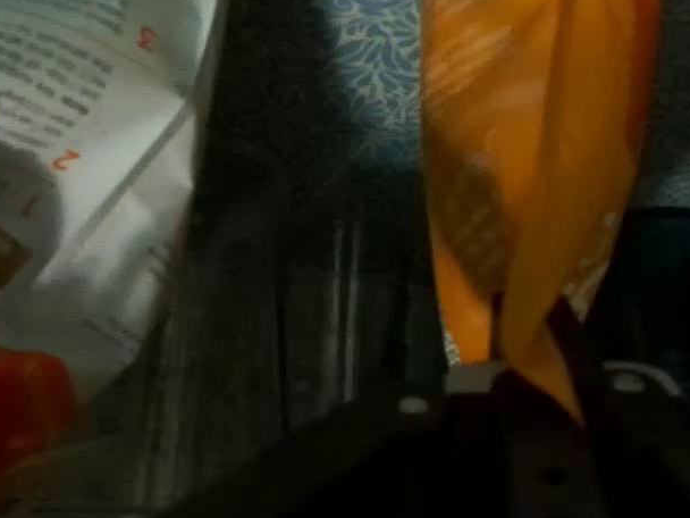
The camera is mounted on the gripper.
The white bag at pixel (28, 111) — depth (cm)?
~15 cm
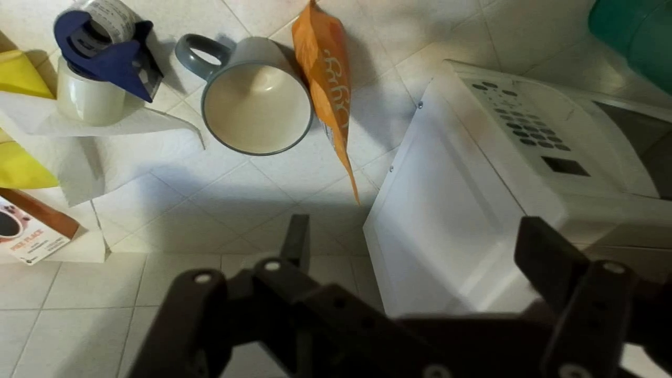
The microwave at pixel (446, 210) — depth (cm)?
~39 cm
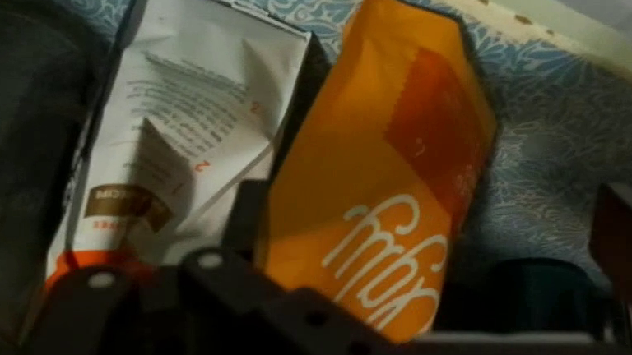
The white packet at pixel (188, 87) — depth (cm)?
~21 cm
